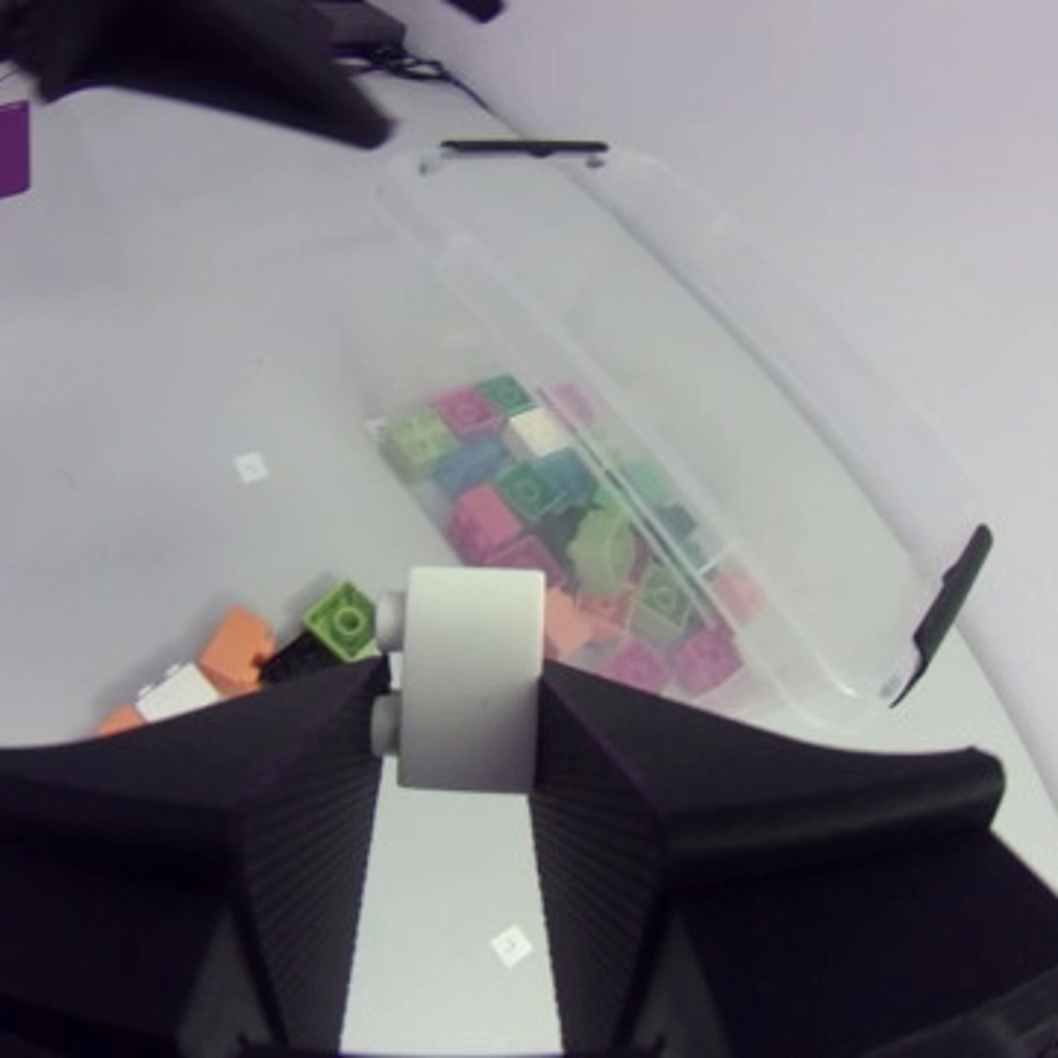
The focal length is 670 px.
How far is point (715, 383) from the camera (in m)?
0.35
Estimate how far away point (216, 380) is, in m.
0.39
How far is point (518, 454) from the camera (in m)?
0.27
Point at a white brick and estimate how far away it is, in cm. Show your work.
Pixel: (465, 677)
Endpoints: (455, 791), (461, 567)
Span in the image = sqrt((461 - 455)^2 + (791 - 567)^2) = 224 px
Actual span ≈ 3.1 cm
Distance from the camera = focal length * actual span / span in the image = 670 * 3.1 / 224 = 9.3 cm
